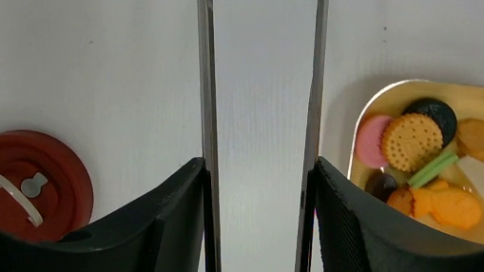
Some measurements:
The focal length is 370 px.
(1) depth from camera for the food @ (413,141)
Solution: From the viewpoint of this photo, the food @ (413,141) is 29.4 centimetres away.
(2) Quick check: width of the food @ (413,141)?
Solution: The true width of the food @ (413,141) is 4.8 centimetres.
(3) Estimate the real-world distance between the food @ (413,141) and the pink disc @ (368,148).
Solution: Between the food @ (413,141) and the pink disc @ (368,148), the distance is 3.5 centimetres.
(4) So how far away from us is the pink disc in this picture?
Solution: The distance from the camera to the pink disc is 29.9 centimetres.
